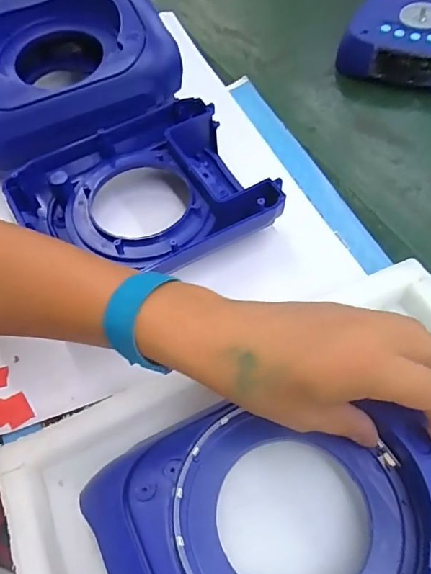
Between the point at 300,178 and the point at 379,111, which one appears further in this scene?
the point at 379,111

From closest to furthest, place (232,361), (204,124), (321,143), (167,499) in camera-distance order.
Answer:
(232,361)
(167,499)
(204,124)
(321,143)

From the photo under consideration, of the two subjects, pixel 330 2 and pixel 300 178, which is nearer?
pixel 300 178

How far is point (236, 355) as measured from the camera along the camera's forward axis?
0.751 feet

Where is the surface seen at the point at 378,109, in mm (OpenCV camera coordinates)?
(197, -215, 570)

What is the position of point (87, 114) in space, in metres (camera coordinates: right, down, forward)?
(-0.129, -0.171, 0.457)

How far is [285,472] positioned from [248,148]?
0.483 metres

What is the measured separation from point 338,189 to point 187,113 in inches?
6.84

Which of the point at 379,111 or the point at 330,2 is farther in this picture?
the point at 330,2

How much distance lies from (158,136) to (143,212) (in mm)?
82

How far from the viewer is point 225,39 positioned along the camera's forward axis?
653 mm

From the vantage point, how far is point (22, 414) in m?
0.346

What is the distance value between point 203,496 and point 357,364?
13.5 centimetres

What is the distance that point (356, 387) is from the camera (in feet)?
0.733

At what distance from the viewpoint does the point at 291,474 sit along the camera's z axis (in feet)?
0.944

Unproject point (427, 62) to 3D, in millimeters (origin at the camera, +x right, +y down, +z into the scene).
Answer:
(249, -263, 559)

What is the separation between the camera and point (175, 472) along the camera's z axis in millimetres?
264

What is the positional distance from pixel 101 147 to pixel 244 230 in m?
0.184

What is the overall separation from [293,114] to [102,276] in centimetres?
40.4

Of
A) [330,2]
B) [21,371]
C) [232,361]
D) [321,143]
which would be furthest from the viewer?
[330,2]

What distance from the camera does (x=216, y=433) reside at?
0.294 m

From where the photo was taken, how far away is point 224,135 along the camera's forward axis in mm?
634

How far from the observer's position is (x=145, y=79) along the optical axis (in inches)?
18.46
